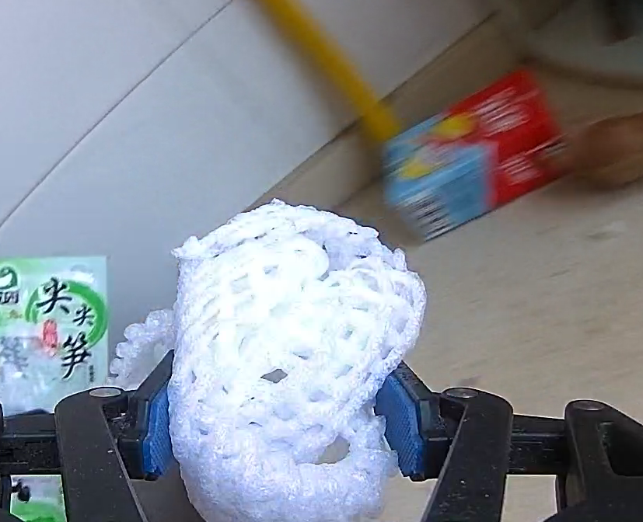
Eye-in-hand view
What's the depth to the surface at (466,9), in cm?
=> 39.3
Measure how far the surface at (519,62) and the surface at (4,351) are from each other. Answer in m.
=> 0.396
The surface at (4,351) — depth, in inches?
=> 10.1
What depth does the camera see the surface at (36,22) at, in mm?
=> 333
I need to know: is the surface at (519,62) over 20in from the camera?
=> No
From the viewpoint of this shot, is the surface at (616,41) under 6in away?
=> No
